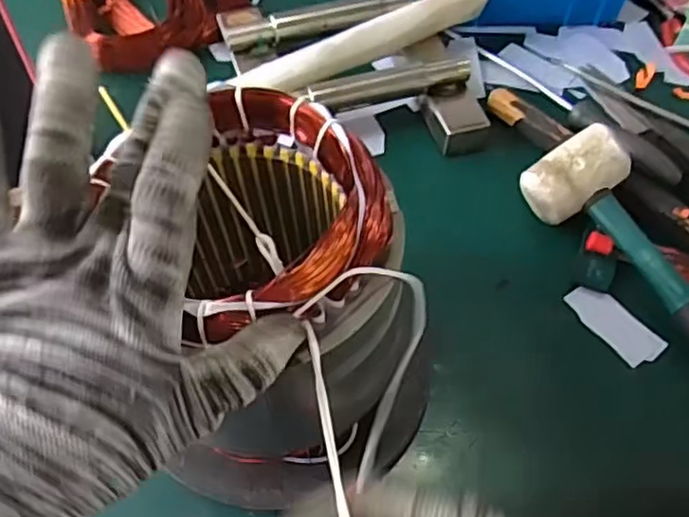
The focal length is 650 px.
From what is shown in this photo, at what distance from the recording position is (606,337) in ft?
1.454

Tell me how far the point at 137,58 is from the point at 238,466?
398mm

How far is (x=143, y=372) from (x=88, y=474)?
0.040 m

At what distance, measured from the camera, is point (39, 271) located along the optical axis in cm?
23.2

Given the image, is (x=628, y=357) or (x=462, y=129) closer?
(x=628, y=357)

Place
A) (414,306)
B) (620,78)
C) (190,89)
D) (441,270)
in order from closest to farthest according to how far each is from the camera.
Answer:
1. (190,89)
2. (414,306)
3. (441,270)
4. (620,78)

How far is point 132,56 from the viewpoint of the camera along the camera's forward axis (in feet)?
2.030

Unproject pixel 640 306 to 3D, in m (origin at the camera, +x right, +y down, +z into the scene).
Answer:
(0.211, 0.036, 0.451)

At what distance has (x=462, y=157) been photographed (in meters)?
0.555

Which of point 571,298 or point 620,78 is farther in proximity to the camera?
point 620,78

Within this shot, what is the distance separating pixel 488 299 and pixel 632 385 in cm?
12.0

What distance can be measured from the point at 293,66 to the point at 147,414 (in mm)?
374

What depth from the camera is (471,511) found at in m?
0.250

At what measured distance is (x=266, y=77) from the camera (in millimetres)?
544

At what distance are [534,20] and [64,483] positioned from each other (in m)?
0.577

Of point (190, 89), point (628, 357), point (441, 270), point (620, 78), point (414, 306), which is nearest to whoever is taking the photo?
point (190, 89)

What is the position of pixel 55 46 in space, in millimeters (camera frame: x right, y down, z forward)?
(-94, -67, 233)

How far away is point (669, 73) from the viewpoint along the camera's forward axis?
1.930 feet

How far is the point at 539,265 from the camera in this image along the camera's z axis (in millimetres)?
480

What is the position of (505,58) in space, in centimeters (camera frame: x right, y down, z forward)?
(14.7, -17.5, 61.2)

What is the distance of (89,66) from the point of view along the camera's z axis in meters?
0.234

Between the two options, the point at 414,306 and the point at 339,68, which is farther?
the point at 339,68

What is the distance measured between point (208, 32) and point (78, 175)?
425mm
